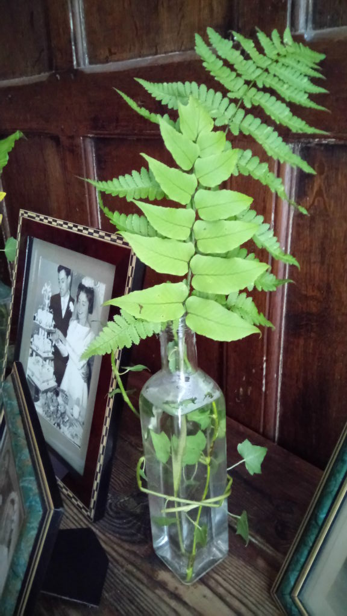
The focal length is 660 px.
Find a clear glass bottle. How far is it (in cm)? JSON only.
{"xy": [186, 458], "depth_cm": 50.4}
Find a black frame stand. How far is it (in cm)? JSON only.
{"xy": [76, 567], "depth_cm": 53.9}
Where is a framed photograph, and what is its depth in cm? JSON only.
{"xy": [62, 341], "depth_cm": 62.4}
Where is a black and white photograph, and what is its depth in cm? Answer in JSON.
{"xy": [64, 344], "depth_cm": 62.1}
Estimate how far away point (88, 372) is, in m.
0.591
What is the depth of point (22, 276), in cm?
68.2
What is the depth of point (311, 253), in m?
0.601
